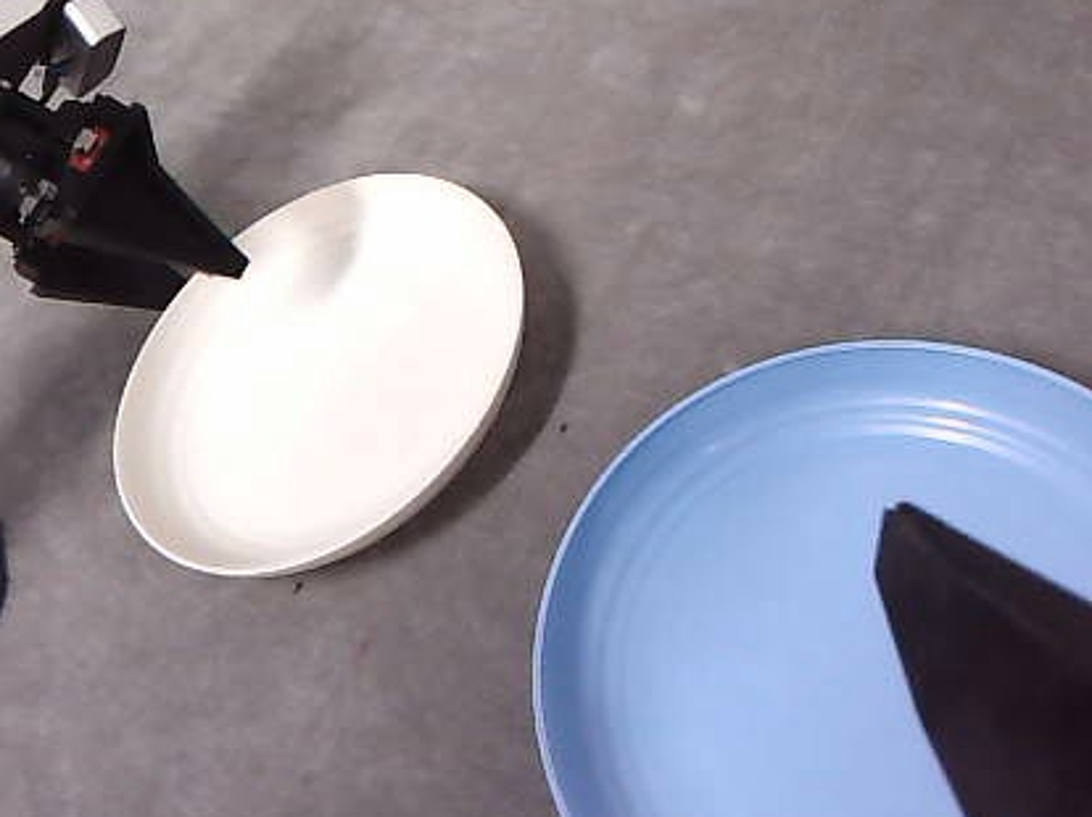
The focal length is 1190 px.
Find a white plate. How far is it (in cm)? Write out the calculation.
Pixel: (304, 401)
Edges: (153, 546), (489, 210)
Size in the image = √((489 − 153)² + (546 − 210)²) = 475 px
Real size ≈ 19.3 cm
Distance = focal length × real size ÷ size in the image = 1190 × 19.3 ÷ 475 = 48.4 cm
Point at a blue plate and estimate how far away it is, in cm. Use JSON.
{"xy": [731, 739], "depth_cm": 35.2}
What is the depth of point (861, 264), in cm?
43.6
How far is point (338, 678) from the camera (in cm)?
43.0
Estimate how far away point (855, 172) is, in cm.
46.2
